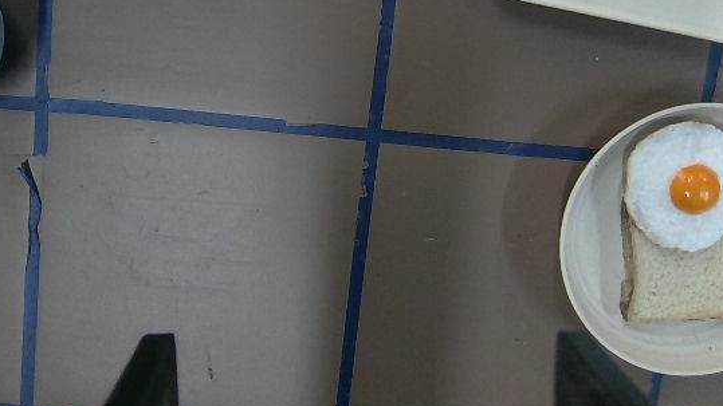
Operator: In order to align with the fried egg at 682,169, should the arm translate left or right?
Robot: right
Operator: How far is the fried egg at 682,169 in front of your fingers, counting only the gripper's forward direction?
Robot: about 0.270 m
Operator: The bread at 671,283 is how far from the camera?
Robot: about 0.450 m
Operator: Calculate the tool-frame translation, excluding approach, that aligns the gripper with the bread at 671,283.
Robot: 0.249 m to the right, then 0.088 m down
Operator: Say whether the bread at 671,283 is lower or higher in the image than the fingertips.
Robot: higher
